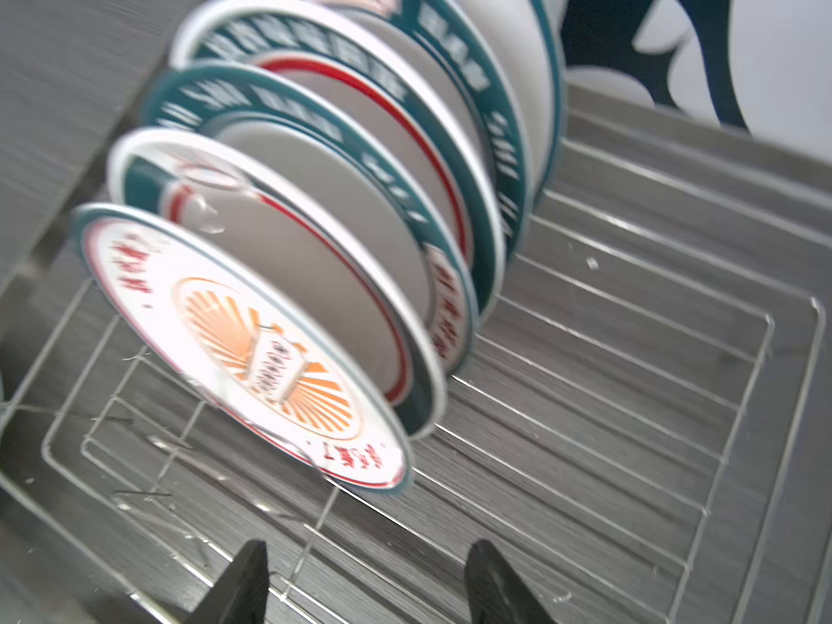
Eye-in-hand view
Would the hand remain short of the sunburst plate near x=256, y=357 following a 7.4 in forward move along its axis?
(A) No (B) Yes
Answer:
A
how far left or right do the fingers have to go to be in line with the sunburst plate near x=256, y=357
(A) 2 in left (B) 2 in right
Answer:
A
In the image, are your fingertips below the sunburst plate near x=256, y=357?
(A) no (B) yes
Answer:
B
